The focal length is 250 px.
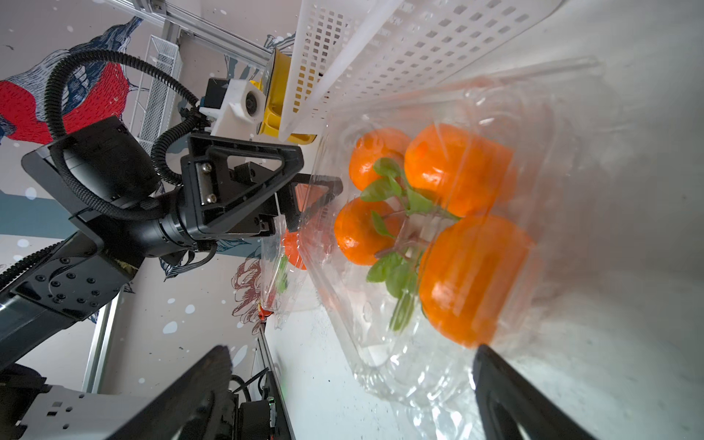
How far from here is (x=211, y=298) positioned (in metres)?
0.713

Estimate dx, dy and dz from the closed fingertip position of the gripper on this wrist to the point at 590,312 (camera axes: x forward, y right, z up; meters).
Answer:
(0.020, 0.112, 0.009)

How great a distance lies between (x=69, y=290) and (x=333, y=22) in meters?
0.445

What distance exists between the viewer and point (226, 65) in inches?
27.38

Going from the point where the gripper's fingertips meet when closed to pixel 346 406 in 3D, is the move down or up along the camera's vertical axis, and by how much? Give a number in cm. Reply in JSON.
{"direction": "down", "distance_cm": 14.9}

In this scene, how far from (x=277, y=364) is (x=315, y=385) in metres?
0.231

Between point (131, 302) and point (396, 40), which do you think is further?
point (131, 302)

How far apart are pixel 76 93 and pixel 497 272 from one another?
886 millimetres

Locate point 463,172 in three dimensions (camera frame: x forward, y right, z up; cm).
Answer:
(12.7, 5.8, 2.2)

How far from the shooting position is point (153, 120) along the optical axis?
60.0cm

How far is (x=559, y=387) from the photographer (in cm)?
12.1

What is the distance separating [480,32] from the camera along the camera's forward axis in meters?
0.162

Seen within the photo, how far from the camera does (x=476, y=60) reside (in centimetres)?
19.7

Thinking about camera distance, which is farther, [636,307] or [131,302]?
[131,302]

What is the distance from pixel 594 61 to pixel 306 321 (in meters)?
0.442

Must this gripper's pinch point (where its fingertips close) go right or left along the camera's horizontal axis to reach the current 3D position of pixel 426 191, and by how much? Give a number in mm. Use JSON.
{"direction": "right", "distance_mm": 44}

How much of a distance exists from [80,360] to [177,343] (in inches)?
7.69

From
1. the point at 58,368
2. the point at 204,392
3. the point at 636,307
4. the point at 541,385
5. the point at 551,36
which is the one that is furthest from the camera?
the point at 58,368

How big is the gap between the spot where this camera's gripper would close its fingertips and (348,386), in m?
0.229

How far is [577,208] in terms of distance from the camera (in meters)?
0.126

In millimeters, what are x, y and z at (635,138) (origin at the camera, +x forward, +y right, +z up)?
(112, 129, 34)

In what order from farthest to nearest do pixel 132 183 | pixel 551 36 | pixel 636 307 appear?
pixel 132 183 > pixel 551 36 > pixel 636 307

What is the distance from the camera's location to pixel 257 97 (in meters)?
0.250

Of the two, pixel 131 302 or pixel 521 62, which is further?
pixel 131 302

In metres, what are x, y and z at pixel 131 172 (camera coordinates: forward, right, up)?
(0.206, -0.183, 0.035)

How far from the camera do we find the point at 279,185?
17.5cm

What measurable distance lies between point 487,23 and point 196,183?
0.211 metres
